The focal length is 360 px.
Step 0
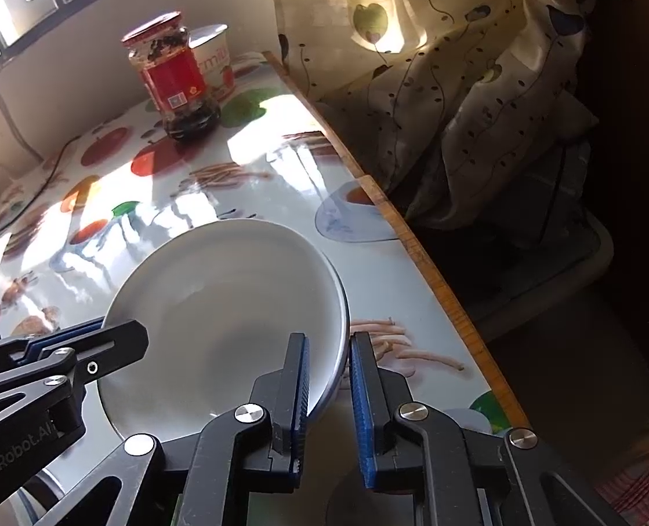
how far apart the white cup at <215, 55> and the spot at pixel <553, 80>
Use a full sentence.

The Euclidean distance from the white cup at <215, 55> to the spot at pixel <553, 80> measures 385 millimeters.

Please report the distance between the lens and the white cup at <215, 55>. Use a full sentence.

Measured from the camera, the white cup at <215, 55> is 347 millimeters away.

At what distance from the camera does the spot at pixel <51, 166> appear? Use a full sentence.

The spot at pixel <51, 166> sits 435 millimeters from the camera.

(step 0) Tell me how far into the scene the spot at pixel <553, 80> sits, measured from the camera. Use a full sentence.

The camera's distance to the spot at pixel <553, 80> comes out to 297 millimeters.

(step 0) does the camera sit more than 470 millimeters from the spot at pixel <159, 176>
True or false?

false

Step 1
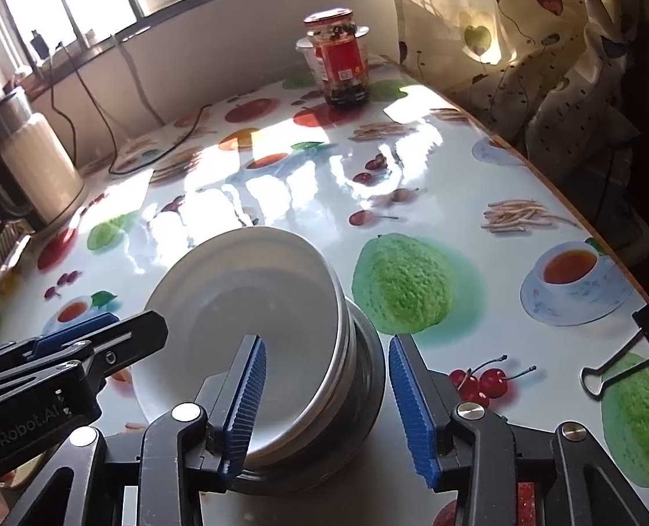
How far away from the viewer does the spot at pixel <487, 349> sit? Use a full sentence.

The distance from the camera to the spot at pixel <487, 349> is 197 millimeters.

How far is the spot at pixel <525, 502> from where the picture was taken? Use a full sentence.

The spot at pixel <525, 502> lies at roughly 130 millimeters from the camera.

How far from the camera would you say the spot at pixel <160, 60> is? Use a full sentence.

The camera sees the spot at pixel <160, 60> at a depth of 566 millimeters.

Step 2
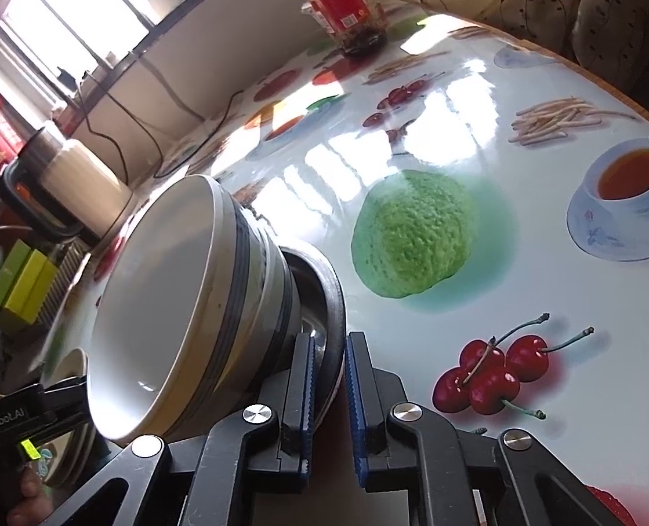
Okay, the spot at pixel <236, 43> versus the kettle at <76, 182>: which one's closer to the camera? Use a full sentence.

Of the spot at pixel <236, 43> and the kettle at <76, 182>, the one in front from the camera's view is the kettle at <76, 182>.

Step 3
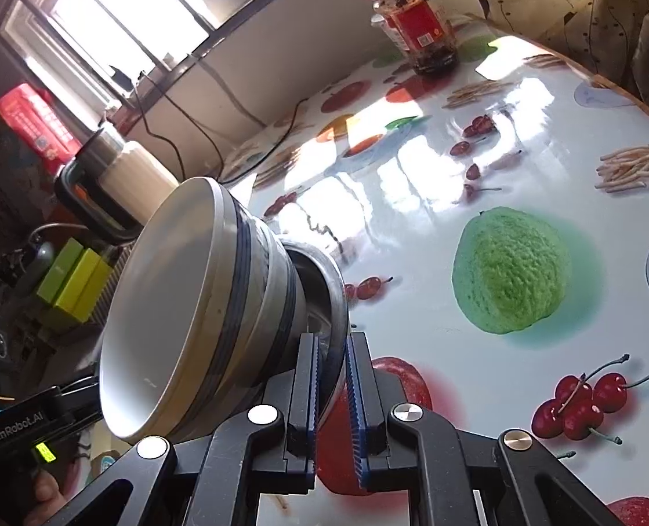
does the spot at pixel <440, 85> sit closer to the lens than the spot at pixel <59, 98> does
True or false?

true

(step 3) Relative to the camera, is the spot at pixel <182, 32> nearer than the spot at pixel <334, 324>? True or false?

false

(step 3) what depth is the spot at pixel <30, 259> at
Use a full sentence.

The spot at pixel <30, 259> appears at a camera distance of 564 millimeters.

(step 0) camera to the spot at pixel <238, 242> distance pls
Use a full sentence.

The spot at pixel <238, 242> sits 159 millimeters from the camera.

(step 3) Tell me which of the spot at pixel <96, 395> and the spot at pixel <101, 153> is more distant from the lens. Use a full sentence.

Checking the spot at pixel <96, 395> against the spot at pixel <101, 153>, the farther from the camera turns out to be the spot at pixel <101, 153>.

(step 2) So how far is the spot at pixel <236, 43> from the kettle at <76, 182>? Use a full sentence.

The distance of the spot at pixel <236, 43> from the kettle at <76, 182> is about 389 millimeters.

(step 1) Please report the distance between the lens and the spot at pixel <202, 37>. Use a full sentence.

Looking through the camera, the spot at pixel <202, 37> is about 552 millimeters away.

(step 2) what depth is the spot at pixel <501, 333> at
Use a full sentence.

As far as I can tell, the spot at pixel <501, 333> is 128 millimeters from the camera.

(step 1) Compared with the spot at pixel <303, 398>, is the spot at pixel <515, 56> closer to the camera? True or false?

false

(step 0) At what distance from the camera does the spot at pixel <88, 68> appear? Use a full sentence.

Measured from the camera, the spot at pixel <88, 68> is 428 millimeters away.

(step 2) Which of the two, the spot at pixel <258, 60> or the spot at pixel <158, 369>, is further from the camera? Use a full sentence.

As for the spot at pixel <258, 60> and the spot at pixel <158, 369>, the farther away is the spot at pixel <258, 60>.

